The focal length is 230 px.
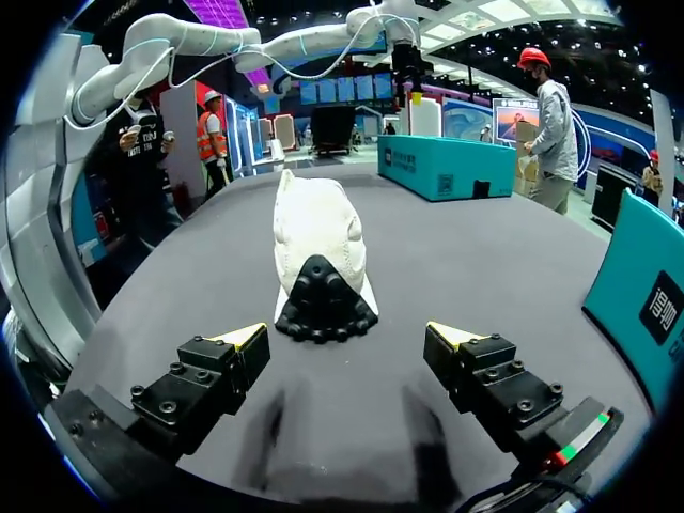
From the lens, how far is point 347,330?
0.572ft

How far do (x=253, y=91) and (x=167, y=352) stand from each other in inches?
302.88

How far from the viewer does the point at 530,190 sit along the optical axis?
3.039m

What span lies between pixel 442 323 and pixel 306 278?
0.126 meters

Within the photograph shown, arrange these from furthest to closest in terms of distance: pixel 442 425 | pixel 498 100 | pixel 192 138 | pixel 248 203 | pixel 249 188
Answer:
pixel 498 100 > pixel 192 138 > pixel 249 188 > pixel 248 203 > pixel 442 425

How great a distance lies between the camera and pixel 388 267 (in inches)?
10.44

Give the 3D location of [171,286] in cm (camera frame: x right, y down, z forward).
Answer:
(-24.2, 5.7, 24.2)

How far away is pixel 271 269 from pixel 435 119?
7.921 metres

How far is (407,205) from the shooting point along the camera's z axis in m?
0.463

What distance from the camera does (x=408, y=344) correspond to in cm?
16.5

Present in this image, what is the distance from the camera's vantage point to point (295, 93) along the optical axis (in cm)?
568.2

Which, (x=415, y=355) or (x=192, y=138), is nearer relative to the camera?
(x=415, y=355)

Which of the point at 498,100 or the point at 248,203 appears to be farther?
the point at 498,100

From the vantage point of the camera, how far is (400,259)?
0.281m

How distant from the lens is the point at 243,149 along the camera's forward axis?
5.504 metres

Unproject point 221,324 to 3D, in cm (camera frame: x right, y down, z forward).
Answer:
(-12.3, 7.8, 19.0)

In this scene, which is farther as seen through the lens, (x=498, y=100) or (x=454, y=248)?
(x=498, y=100)

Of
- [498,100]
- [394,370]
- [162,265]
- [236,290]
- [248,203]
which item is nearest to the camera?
[394,370]

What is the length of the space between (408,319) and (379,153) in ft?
2.156

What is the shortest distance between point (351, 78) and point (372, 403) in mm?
7496

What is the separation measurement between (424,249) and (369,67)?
293.97 inches

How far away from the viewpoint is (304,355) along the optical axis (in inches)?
6.39

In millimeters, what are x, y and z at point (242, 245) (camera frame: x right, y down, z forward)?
(-169, -1, 341)
